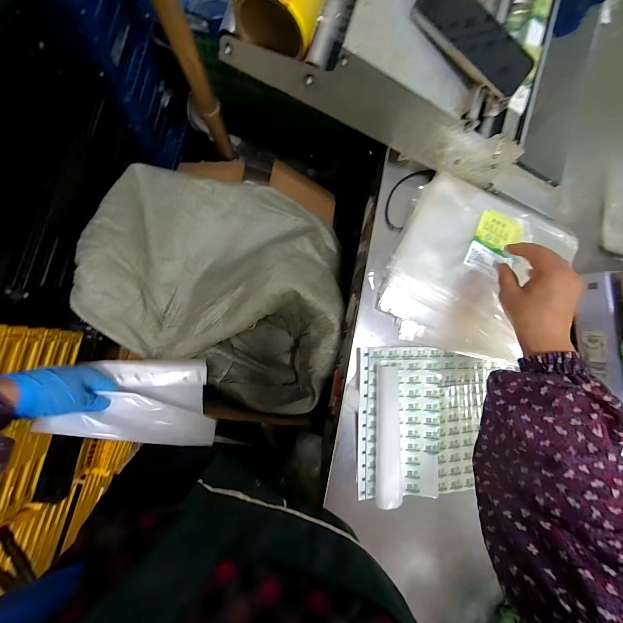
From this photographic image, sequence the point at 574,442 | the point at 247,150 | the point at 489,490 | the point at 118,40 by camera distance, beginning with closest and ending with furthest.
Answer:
the point at 574,442
the point at 489,490
the point at 118,40
the point at 247,150

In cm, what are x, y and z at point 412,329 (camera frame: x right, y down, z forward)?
(16.7, 3.0, 46.4)

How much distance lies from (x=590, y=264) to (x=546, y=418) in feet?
1.532

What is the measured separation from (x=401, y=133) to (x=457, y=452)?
510 millimetres

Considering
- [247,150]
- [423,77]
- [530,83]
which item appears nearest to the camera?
[423,77]

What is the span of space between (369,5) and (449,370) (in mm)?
508

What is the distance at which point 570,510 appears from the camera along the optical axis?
0.841ft

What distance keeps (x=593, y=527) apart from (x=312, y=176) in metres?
0.818

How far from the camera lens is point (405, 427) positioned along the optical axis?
440 millimetres

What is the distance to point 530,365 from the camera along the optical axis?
0.307m

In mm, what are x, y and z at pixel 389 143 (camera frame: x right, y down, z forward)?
(124, -266, 447)

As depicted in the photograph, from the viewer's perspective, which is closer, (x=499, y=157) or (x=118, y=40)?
(x=499, y=157)

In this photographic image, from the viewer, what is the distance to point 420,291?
44.7 centimetres

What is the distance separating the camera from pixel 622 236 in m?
0.529

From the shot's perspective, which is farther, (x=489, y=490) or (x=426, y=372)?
(x=426, y=372)

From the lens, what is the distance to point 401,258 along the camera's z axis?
43.9 centimetres

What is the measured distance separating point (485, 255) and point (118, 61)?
72.8 cm

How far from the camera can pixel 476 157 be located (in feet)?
1.387

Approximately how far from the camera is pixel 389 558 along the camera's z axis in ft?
1.447

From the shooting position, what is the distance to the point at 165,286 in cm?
55.1

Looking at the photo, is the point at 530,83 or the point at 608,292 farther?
the point at 608,292

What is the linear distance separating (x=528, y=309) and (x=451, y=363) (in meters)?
0.188

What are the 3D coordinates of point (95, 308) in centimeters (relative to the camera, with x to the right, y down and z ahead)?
(-34.6, -0.4, 45.1)
